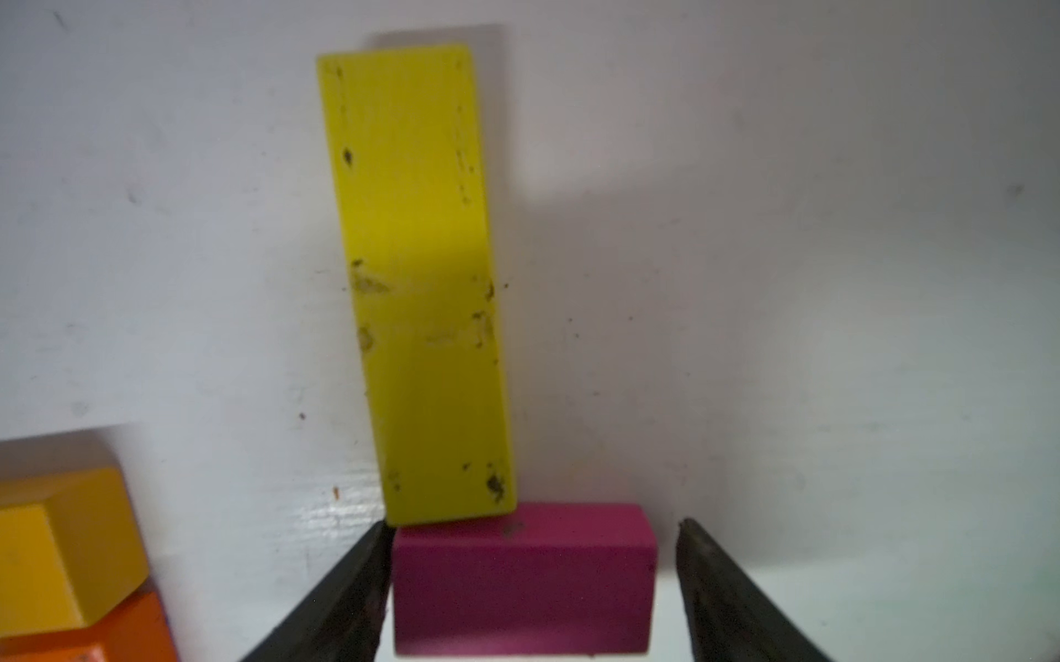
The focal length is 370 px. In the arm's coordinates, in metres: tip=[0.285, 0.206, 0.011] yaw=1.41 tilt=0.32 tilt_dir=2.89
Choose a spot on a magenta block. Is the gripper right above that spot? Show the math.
Magenta block: at (525, 577)
Where the gripper would land: (529, 540)
Gap right in the image ≈ -0.001 m
Gap up in the image ≈ 0.005 m (measured parallel to the ground, though from here the point appears below the landing spot)
Image right, in the arm's axes = (cos(yaw), sin(yaw)) = (cos(1.41), sin(1.41)) = (0.160, 0.987)
Image up, in the arm's axes = (-sin(yaw), cos(yaw)) = (-0.987, 0.160)
Move = gap right * image right + gap up * image up = -0.001 * (0.160, 0.987) + 0.005 * (-0.987, 0.160) = (-0.005, 0.000) m
New position = tip + move = (0.285, 0.206) + (-0.005, 0.000) = (0.280, 0.206) m
Distance to move = sqrt((-0.005)^2 + 0.000^2) = 0.005 m
Lined up (within 0.02 m)? 0.005 < 0.02, so yes
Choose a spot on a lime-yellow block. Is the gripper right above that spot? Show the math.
Lime-yellow block: at (418, 288)
Where the gripper would land: (529, 540)
Gap right in the image ≈ -0.022 m
Gap up in the image ≈ 0.060 m
Image right, in the arm's axes = (cos(yaw), sin(yaw)) = (cos(1.41), sin(1.41)) = (0.160, 0.987)
Image up, in the arm's axes = (-sin(yaw), cos(yaw)) = (-0.987, 0.160)
Move = gap right * image right + gap up * image up = -0.022 * (0.160, 0.987) + 0.060 * (-0.987, 0.160) = (-0.063, -0.012) m
New position = tip + move = (0.285, 0.206) + (-0.063, -0.012) = (0.222, 0.194) m
Distance to move = sqrt((-0.063)^2 + (-0.012)^2) = 0.064 m
Lined up (within 0.02 m)? 0.064 >= 0.02, so no
